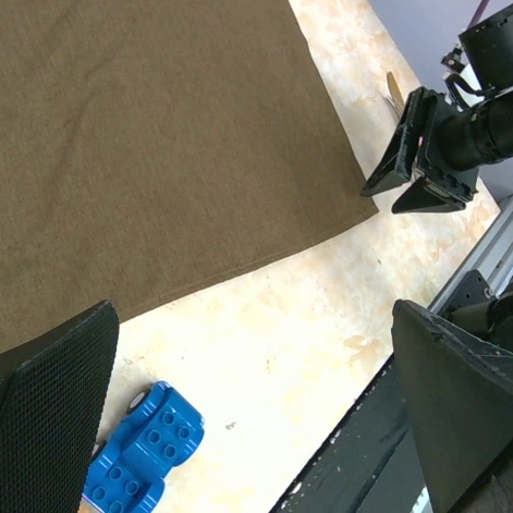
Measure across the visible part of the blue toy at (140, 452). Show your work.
Physical size ~ 4.9 cm
Edge pixels: (113, 432), (168, 472)
Size in the image = sqrt((168 - 113)**2 + (472 - 432)**2) = 68 px
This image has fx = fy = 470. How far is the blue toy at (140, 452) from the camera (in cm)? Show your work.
Distance = focal length * physical size / size in the image = 470 * 4.9 / 68 = 33.9 cm
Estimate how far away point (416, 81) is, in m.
0.699
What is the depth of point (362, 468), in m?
0.460
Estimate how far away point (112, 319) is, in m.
0.143
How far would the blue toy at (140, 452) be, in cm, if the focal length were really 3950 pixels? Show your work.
Distance = focal length * physical size / size in the image = 3950 * 4.9 / 68 = 284.6 cm
